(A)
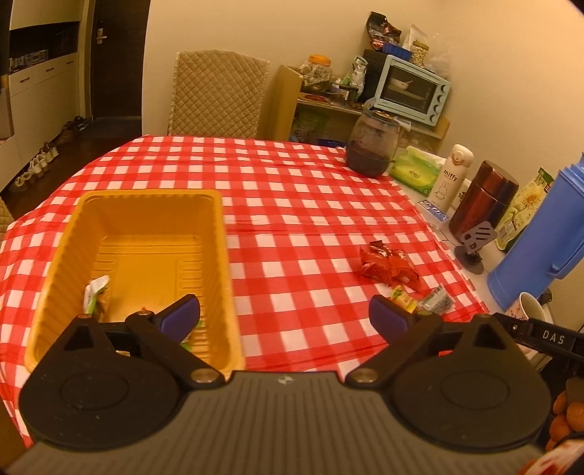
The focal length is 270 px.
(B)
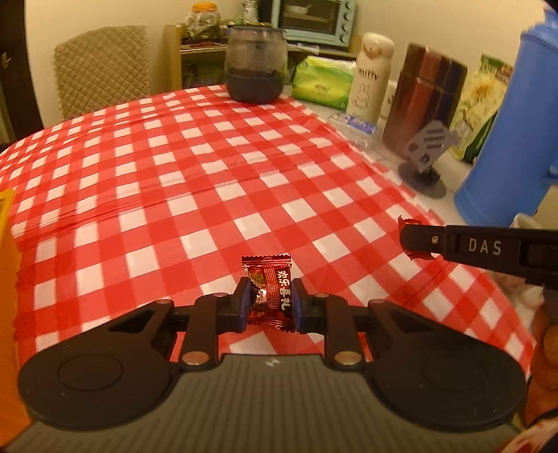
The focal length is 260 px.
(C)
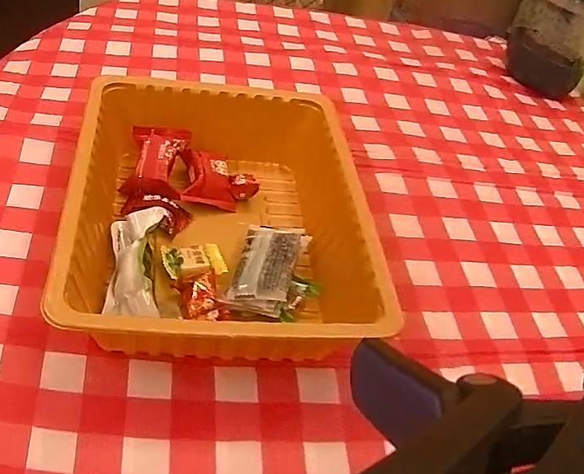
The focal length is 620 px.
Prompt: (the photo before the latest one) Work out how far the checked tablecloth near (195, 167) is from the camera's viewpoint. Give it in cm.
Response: 31 cm

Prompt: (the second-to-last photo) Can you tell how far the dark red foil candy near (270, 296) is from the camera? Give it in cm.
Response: 14 cm

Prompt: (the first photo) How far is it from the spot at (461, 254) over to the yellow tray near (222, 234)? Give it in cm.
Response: 51 cm

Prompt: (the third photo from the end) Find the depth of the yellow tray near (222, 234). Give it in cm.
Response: 32 cm

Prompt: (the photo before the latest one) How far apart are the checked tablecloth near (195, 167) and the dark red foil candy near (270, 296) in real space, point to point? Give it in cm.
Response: 22 cm

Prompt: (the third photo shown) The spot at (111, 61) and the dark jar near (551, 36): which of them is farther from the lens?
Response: the dark jar near (551, 36)

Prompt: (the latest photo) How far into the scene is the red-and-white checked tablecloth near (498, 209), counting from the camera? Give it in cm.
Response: 60 cm

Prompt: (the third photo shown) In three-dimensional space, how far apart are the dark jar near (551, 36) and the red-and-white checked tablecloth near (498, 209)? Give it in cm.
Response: 35 cm

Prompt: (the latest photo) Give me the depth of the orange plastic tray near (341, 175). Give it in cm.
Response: 48 cm

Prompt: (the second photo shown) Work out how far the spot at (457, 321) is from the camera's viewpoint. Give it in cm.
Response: 19 cm

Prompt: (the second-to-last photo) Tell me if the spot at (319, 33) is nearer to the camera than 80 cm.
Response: no

